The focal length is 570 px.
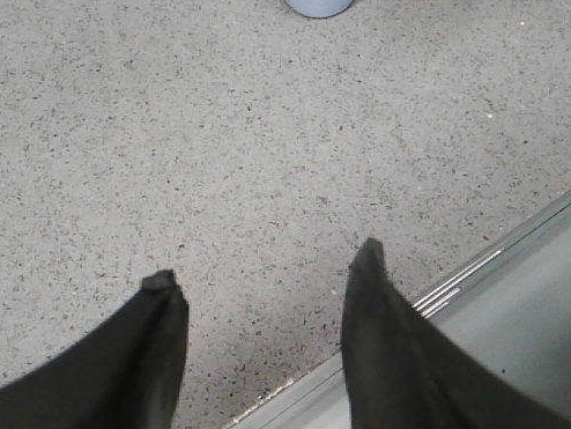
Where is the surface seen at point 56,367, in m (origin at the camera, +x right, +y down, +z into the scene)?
(-0.032, 0.021, 0.080)

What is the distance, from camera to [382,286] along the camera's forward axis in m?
0.109

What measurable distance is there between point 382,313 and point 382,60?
30.8cm

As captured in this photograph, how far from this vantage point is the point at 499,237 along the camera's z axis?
1.103 ft

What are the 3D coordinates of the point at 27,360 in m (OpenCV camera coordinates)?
(-0.138, 0.078, 0.308)

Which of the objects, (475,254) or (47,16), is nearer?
(475,254)

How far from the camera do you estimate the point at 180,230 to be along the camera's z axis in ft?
1.104

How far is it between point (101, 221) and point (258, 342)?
119 millimetres

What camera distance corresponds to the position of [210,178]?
1.147ft

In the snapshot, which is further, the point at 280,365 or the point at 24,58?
the point at 24,58

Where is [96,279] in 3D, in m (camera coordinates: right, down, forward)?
(-0.108, 0.037, 0.325)

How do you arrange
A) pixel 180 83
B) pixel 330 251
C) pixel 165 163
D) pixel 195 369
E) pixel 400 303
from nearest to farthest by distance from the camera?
pixel 400 303, pixel 195 369, pixel 330 251, pixel 165 163, pixel 180 83

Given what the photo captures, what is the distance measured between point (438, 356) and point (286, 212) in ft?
0.838

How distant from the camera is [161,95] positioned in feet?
1.229

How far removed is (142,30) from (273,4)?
9.6 cm

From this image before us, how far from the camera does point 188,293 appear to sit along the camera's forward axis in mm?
322

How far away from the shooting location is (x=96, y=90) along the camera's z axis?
14.81 inches

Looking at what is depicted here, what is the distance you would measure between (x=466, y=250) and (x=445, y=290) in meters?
0.028

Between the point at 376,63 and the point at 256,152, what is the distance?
0.348 feet

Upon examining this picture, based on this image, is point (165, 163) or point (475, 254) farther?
point (165, 163)

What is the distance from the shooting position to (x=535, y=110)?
1.206ft

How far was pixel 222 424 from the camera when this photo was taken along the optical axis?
29.5cm

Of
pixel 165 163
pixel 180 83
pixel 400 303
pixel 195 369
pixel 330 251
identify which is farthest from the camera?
pixel 180 83
